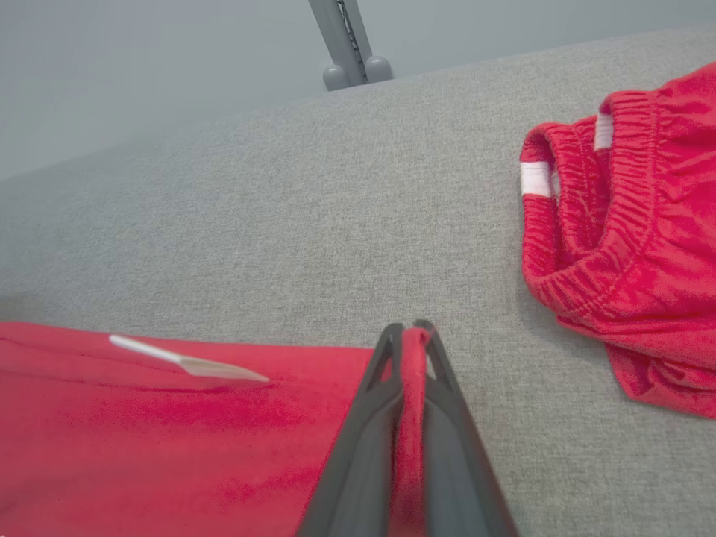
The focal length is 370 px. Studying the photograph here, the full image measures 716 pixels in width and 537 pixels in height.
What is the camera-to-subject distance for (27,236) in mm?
346

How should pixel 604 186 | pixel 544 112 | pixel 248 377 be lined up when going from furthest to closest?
1. pixel 544 112
2. pixel 248 377
3. pixel 604 186

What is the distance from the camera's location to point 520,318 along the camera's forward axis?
0.494 feet

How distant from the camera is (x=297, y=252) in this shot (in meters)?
0.215

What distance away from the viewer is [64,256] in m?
0.297

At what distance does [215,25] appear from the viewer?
596 millimetres

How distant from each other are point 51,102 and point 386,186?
0.837 metres

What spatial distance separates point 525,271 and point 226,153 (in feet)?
0.852

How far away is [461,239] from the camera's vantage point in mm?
184

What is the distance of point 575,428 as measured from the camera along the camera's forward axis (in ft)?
0.402

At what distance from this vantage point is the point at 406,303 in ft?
0.568

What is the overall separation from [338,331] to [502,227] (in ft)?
0.317

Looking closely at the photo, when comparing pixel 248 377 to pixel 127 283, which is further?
pixel 127 283

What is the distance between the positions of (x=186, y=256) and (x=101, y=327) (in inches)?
2.50

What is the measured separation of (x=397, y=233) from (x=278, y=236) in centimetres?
7.3

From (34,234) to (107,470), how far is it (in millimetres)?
269

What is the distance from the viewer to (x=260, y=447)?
15.1 centimetres

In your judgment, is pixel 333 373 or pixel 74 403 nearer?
pixel 333 373

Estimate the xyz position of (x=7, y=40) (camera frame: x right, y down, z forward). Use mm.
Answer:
(-574, -373, 657)

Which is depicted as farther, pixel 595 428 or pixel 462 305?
pixel 462 305

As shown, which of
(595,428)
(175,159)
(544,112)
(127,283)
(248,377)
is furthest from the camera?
(175,159)

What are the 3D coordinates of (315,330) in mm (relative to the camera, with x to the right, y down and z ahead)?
(-21, 30, 181)

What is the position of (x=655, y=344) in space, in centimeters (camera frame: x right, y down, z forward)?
(9.6, 2.4, 10.6)
